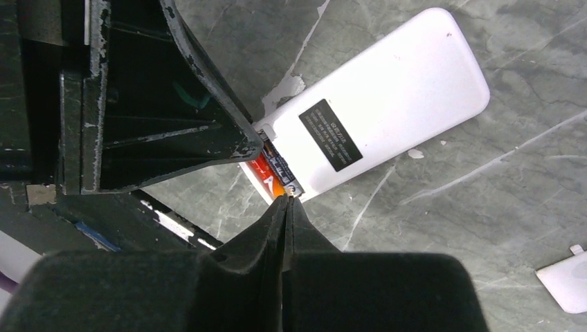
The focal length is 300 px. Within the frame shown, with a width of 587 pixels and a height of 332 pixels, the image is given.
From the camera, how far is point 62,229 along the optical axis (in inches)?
10.18

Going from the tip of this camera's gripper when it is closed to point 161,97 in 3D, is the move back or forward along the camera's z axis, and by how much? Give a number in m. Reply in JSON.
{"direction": "back", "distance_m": 0.038}

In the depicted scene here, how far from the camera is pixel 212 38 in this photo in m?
0.173

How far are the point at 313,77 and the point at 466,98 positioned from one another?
7.7cm

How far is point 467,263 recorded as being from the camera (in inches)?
7.26

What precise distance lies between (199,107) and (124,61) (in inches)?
1.28

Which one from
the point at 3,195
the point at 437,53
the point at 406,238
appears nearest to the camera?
the point at 437,53

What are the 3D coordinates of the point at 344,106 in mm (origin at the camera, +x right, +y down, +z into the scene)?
(23, -29, 151)

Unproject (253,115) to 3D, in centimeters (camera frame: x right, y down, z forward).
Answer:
(-2.8, -3.0, 18.3)

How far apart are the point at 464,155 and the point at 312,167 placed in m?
0.083

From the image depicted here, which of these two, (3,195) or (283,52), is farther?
(3,195)

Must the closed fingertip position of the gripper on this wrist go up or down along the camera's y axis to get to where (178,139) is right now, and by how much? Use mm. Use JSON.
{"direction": "up", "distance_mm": 29}

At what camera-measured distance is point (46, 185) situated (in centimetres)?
9.0

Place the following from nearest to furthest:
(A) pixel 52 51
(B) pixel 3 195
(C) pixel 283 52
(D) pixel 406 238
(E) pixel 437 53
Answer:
(A) pixel 52 51 < (E) pixel 437 53 < (C) pixel 283 52 < (D) pixel 406 238 < (B) pixel 3 195

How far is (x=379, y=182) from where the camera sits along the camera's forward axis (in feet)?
0.590

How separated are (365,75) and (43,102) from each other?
122mm

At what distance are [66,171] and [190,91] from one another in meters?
0.049

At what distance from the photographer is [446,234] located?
18.1cm

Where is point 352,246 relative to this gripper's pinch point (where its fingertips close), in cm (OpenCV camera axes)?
(4.2, 3.6, 5.1)

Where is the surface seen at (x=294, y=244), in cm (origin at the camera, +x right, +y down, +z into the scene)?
(-0.1, 2.2, 8.4)

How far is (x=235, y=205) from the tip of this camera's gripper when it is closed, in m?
0.074

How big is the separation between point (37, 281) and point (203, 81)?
8.7cm

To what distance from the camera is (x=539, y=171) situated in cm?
15.6

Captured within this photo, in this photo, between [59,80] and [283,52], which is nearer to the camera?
[59,80]

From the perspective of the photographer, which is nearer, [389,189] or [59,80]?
[59,80]

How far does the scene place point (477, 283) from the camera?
18.8 centimetres

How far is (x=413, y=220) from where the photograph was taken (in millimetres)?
183
